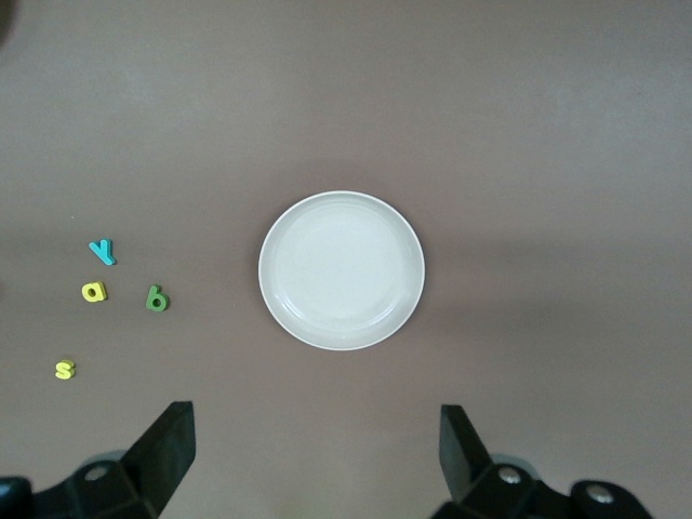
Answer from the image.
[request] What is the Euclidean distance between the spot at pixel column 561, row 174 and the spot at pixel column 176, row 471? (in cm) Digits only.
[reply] 50.7
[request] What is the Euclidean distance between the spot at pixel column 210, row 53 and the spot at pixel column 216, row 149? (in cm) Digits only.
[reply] 10.5
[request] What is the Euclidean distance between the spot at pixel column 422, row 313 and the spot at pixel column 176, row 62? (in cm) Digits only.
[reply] 41.6
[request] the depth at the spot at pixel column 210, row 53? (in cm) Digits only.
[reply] 46.6
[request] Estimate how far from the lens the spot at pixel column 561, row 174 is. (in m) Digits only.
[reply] 0.497
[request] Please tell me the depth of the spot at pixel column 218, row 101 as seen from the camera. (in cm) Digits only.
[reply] 47.8
